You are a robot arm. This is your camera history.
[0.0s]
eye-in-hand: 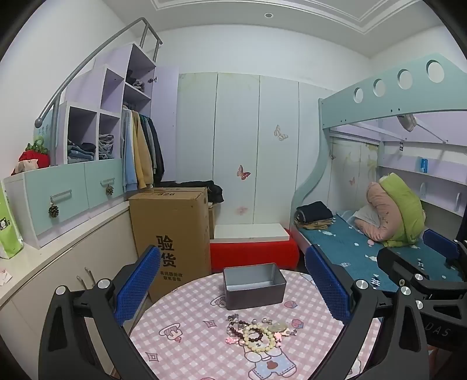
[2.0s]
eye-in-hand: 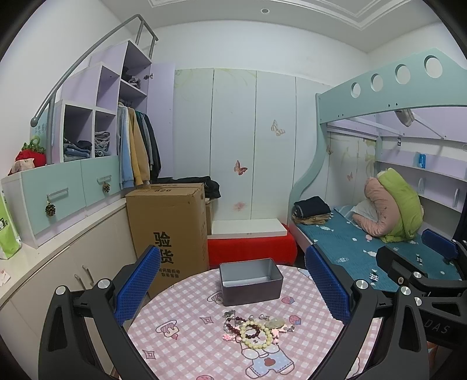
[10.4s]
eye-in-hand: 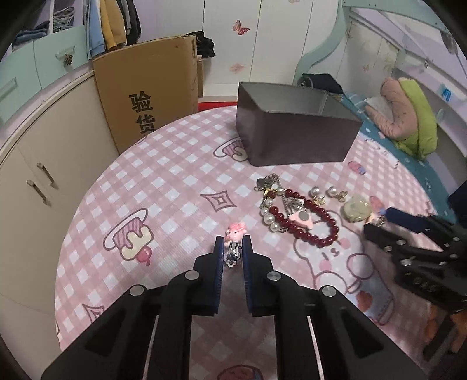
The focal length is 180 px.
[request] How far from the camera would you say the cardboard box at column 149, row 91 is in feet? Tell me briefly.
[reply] 2.0 ft from the camera.
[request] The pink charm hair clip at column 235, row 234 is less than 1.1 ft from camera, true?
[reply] Yes.
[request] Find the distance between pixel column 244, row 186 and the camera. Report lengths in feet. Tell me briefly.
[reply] Roughly 0.6 ft from the viewpoint.
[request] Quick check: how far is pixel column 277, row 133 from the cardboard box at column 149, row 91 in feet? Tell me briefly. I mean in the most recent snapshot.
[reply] Roughly 2.4 ft in a straight line.
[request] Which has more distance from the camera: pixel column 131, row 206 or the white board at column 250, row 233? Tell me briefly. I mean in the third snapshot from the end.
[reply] My answer is the white board at column 250, row 233.
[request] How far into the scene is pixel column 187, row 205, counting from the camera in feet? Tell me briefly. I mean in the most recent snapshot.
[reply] The camera is 0.5 ft from pixel column 187, row 205.
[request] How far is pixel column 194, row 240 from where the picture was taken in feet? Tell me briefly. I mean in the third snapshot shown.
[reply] That's 0.5 ft.
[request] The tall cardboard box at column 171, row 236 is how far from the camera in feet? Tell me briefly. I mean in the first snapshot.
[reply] Around 3.3 ft.
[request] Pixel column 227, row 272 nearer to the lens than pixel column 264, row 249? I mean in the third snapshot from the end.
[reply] Yes.
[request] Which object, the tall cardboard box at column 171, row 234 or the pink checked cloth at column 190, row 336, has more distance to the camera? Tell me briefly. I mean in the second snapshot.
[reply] The tall cardboard box is further.
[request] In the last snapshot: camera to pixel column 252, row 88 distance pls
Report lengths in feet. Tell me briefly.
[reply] I'd say 0.7 ft.
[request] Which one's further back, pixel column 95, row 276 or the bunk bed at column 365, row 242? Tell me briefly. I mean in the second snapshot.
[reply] Farther: the bunk bed at column 365, row 242
